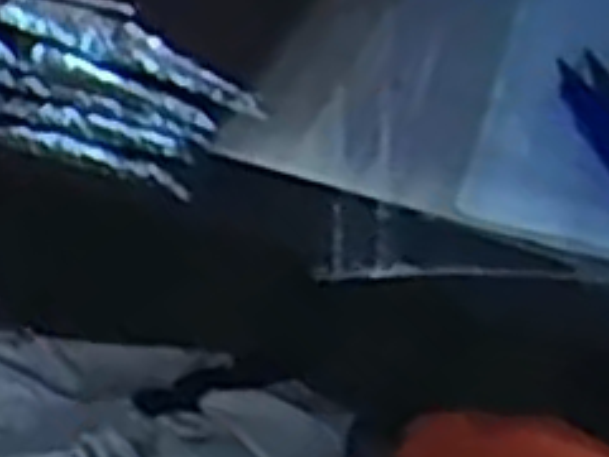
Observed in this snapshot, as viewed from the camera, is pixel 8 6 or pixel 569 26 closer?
pixel 8 6

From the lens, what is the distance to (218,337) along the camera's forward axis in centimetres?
119.5

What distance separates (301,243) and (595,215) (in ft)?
0.36

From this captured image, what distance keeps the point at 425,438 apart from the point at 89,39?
1.837 feet

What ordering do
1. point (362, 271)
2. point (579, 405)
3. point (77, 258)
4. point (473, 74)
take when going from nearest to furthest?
point (362, 271) → point (473, 74) → point (579, 405) → point (77, 258)

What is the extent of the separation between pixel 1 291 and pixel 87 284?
84 millimetres

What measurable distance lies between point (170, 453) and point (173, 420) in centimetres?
3.6

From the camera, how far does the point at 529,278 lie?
0.53m

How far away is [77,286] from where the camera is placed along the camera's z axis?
122.8 cm

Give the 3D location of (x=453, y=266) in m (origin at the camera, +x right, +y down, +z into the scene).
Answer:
(0.050, 0.013, 0.534)

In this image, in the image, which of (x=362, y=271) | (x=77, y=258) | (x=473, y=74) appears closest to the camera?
(x=362, y=271)

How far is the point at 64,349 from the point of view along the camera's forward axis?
1182mm

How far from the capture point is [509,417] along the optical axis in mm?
1030

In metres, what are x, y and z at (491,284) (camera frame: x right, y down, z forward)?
(0.064, 0.019, 0.542)

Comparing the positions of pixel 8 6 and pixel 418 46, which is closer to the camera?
pixel 8 6

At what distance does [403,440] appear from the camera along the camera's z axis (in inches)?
42.49

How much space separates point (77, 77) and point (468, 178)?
0.484 ft

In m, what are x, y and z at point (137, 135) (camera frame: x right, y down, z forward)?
(-0.061, -0.034, 0.568)

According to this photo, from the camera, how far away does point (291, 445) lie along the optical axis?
3.573 feet

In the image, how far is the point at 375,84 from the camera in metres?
0.64

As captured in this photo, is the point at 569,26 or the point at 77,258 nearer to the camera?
the point at 569,26

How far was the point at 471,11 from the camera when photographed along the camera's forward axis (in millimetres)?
675

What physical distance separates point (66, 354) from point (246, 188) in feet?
2.02
